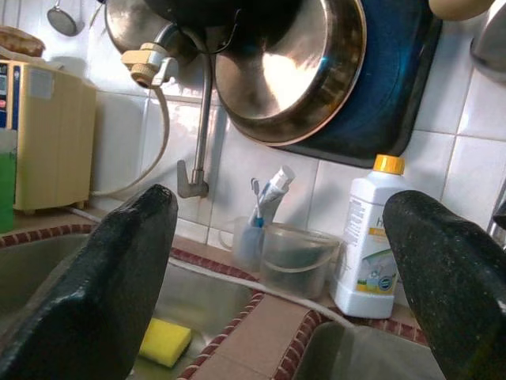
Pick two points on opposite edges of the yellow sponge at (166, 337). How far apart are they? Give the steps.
Actual size ≈ 6.3 cm
Edges: (157, 362), (173, 323)
Size in pixels = √((173 - 157)² + (362 - 323)²) = 42 px
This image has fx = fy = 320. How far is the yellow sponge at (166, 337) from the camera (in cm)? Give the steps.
Depth = focal length · actual size / size in pixels = 320 · 6.3 / 42 = 48.0 cm
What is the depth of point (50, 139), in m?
0.587
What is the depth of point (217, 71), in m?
0.532
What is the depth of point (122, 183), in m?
0.689
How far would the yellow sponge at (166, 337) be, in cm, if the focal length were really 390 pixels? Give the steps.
Depth = focal length · actual size / size in pixels = 390 · 6.3 / 42 = 58.5 cm
